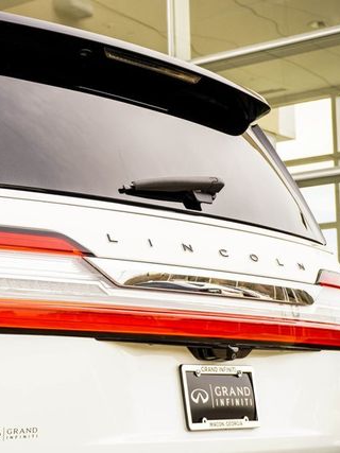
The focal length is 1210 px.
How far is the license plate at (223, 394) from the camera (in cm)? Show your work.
Edges: (183, 398), (255, 398)
Real size ~ 18.3 cm
Apparent size = 255 - 183 = 72 px
Distance = focal length * real size / apparent size = 1210 * 18.3 / 72 = 307.5 cm
